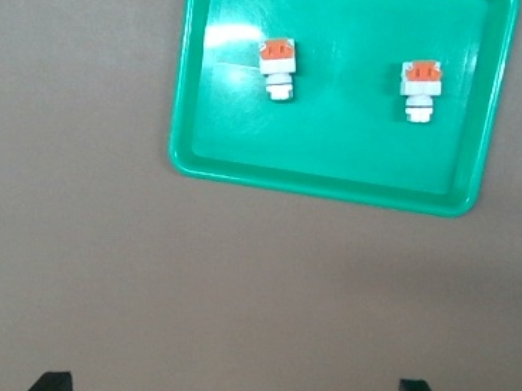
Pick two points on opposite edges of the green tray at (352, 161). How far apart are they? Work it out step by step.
True size ≈ 33.8 cm
Opposite edges: (179, 53), (498, 98)
Size in pixels = √((498 − 179)² + (98 − 53)²) = 322 px
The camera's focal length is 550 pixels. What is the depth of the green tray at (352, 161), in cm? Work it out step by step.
Distance from the camera = focal length × true size ÷ size in pixels = 550 × 33.8 ÷ 322 = 57.7 cm
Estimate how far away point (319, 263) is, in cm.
64.1
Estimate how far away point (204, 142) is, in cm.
62.4
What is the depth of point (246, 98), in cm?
61.2
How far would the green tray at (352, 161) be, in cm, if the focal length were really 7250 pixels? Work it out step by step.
Distance from the camera = focal length × true size ÷ size in pixels = 7250 × 33.8 ÷ 322 = 761.0 cm
